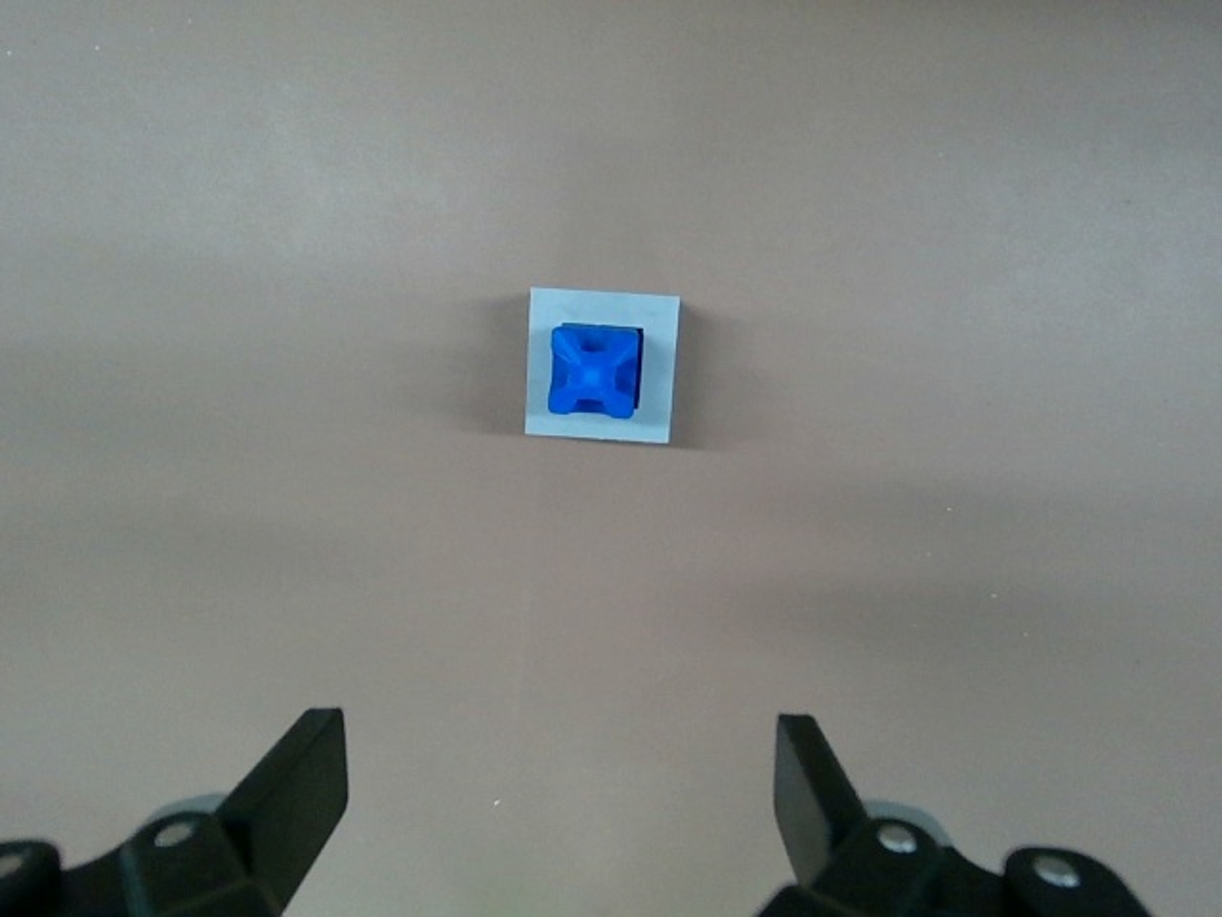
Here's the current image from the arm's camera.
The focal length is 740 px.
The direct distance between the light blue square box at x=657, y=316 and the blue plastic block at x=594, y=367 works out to 67 mm.
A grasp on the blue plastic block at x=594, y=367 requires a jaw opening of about 48 mm.
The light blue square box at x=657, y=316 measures 90 mm across.
